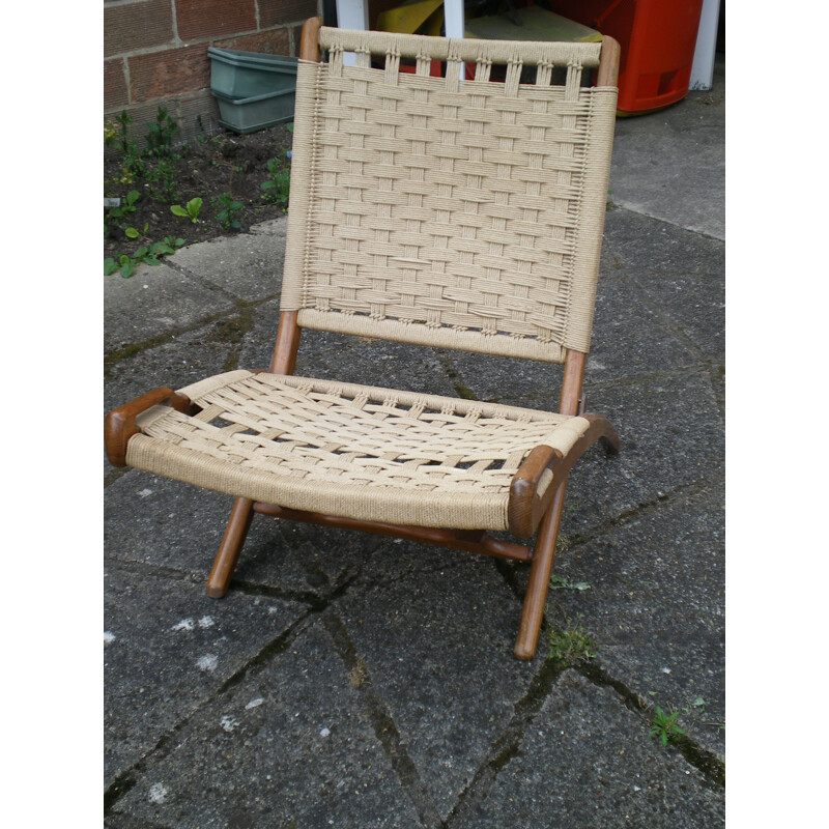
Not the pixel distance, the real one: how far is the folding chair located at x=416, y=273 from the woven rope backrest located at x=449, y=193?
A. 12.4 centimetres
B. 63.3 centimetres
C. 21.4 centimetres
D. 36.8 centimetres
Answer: A. 12.4 centimetres
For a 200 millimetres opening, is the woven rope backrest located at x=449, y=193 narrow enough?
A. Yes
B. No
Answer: B. No
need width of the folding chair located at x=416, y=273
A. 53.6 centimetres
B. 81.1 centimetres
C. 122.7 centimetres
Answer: A. 53.6 centimetres
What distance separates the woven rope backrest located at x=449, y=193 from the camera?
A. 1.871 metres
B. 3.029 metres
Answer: A. 1.871 metres
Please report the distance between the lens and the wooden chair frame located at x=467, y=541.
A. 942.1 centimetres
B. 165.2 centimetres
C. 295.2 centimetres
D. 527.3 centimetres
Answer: B. 165.2 centimetres
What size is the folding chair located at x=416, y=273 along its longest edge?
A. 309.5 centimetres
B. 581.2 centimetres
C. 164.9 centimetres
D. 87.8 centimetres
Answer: D. 87.8 centimetres
